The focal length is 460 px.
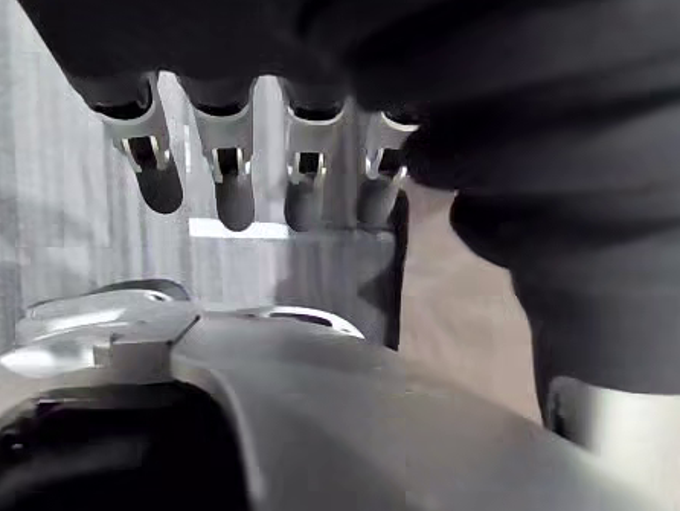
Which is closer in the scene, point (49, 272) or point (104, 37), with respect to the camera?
point (104, 37)

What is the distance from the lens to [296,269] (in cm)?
74.6

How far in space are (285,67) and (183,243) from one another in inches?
24.24

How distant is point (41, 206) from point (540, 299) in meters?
0.650

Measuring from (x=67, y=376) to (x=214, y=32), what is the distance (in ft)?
0.349

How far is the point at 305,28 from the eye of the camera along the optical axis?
2.70 inches

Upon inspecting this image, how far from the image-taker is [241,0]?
0.226 ft

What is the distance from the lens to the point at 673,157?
0.055 metres

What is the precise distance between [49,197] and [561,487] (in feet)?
2.168

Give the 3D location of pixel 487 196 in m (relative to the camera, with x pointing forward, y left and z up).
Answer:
(0.074, -0.023, 0.009)

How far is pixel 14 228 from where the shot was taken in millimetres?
559

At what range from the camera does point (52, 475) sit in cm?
8.5

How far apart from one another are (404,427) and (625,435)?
0.040 m

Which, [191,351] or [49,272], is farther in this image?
[49,272]

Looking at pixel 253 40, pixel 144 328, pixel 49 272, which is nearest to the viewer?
pixel 253 40

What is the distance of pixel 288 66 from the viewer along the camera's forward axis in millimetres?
83

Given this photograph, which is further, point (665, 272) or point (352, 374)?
point (352, 374)

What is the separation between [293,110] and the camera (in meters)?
0.141

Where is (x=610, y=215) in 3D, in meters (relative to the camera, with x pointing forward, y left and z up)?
(0.064, -0.036, 0.005)

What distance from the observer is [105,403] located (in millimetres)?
101

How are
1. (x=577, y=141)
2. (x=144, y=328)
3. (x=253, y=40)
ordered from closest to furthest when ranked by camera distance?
(x=577, y=141)
(x=253, y=40)
(x=144, y=328)

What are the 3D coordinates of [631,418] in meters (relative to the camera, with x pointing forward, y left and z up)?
(0.081, -0.051, -0.029)
